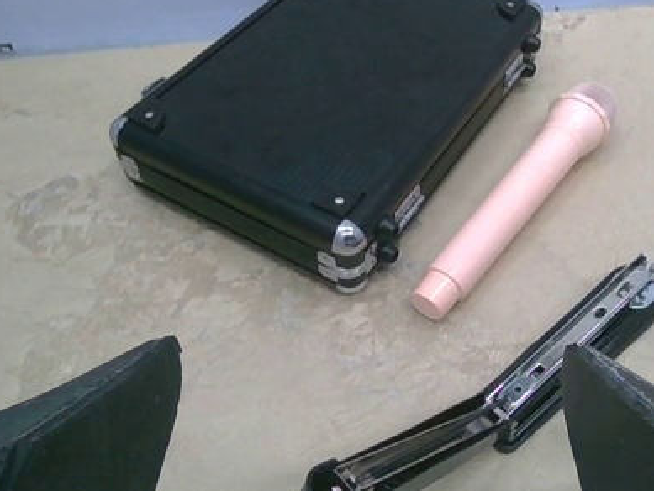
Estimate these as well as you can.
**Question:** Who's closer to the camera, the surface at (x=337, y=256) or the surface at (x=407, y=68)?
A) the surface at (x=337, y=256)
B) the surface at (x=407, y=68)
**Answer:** A) the surface at (x=337, y=256)

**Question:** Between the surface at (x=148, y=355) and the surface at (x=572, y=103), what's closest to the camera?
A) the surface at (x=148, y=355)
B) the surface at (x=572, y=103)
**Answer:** A) the surface at (x=148, y=355)

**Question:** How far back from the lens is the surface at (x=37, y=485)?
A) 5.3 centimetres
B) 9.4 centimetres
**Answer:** B) 9.4 centimetres

